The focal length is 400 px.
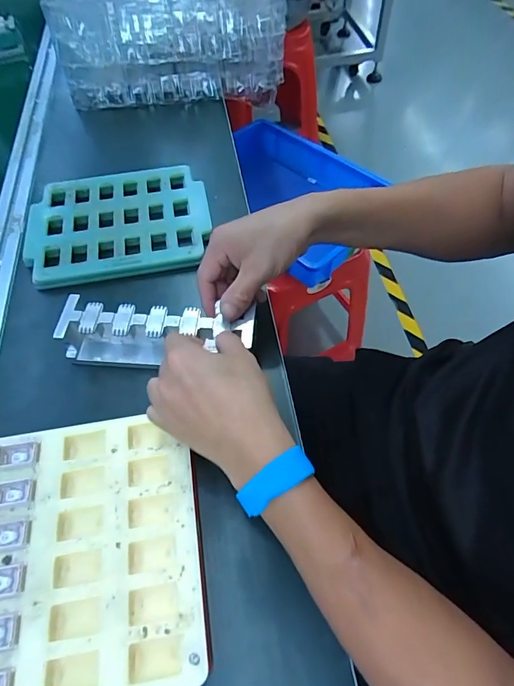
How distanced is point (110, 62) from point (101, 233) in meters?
0.334

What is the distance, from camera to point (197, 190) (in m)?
0.547

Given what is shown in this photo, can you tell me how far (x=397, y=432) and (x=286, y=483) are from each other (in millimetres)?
245

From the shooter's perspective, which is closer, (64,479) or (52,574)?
(52,574)

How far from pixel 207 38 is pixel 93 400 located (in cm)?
57.7

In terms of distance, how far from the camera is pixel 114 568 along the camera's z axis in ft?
0.954

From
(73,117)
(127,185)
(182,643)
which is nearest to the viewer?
(182,643)

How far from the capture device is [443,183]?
39.6 centimetres

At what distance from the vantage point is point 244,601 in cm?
29.6

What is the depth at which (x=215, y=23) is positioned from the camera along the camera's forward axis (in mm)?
631

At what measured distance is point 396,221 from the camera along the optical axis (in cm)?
39.3

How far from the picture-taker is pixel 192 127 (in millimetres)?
740

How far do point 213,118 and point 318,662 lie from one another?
78.1 cm

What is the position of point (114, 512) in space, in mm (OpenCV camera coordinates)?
(-112, 134, 312)

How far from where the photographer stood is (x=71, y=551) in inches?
11.76

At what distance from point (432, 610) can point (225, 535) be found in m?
0.154

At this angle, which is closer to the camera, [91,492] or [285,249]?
[91,492]

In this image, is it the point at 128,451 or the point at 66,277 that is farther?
the point at 66,277

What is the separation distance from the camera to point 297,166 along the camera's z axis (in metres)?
0.964

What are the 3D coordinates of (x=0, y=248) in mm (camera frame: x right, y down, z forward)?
(-327, -118, 517)

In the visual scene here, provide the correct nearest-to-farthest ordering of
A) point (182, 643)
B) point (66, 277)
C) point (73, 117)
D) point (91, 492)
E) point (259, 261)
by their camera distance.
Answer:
1. point (182, 643)
2. point (91, 492)
3. point (259, 261)
4. point (66, 277)
5. point (73, 117)

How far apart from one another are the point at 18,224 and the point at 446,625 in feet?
2.040

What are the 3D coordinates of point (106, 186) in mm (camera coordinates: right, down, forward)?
(-207, -214, 564)
